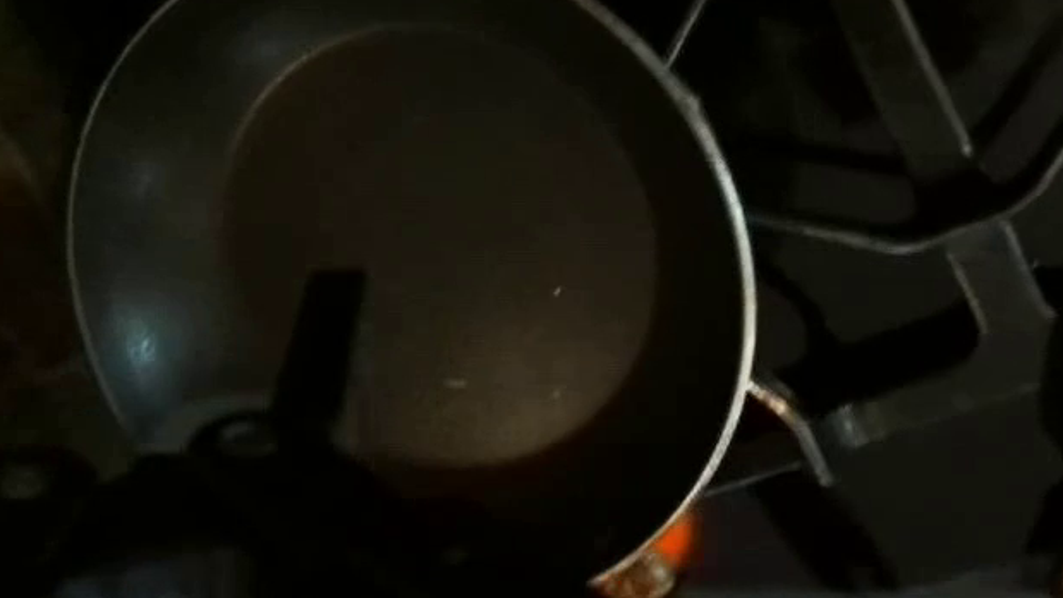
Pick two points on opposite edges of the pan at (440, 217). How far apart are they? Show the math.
Real span: about 20.2 cm
Opposite edges: (82, 124), (755, 327)
Span in pixels = sqrt((755 - 82)^2 + (327 - 124)^2) = 703 px
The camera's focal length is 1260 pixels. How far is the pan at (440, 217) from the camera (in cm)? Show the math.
Depth = focal length * real span / span in pixels = 1260 * 20.2 / 703 = 36.2 cm
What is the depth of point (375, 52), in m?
0.378
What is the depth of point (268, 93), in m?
0.391
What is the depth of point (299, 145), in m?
0.393
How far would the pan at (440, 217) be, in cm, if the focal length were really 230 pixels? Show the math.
Depth = focal length * real span / span in pixels = 230 * 20.2 / 703 = 6.6 cm
